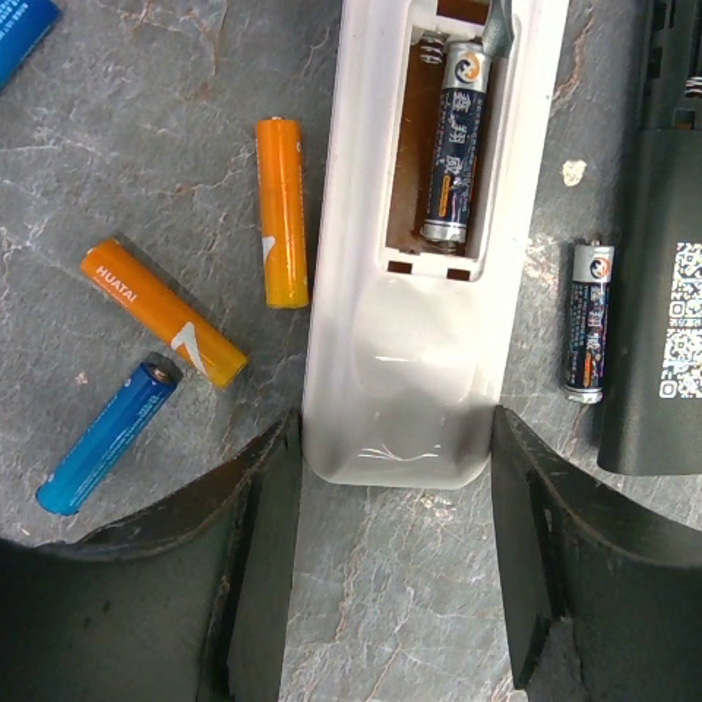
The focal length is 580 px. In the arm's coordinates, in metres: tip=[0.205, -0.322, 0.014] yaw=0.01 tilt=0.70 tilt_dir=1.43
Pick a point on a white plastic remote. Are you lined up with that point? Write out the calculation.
White plastic remote: at (398, 364)
Spot straight below the gripper: (397, 427)
Offset right in the image ≈ -0.001 m
Offset up in the image ≈ 0.019 m
Image right, in the arm's axes = (cos(yaw), sin(yaw)) = (cos(0.01), sin(0.01)) = (1.000, 0.010)
Image up, in the arm's axes = (-sin(yaw), cos(yaw)) = (-0.010, 1.000)
Move = offset right × image right + offset up × image up = -0.001 × (1.000, 0.010) + 0.019 × (-0.010, 1.000) = (-0.001, 0.019) m
New position = tip + move = (0.205, -0.322) + (-0.001, 0.019) = (0.204, -0.303) m
Distance to move = √((-0.001)² + 0.019²) = 0.019 m
Lined up (within 0.02 m)? 0.019 < 0.02, so yes
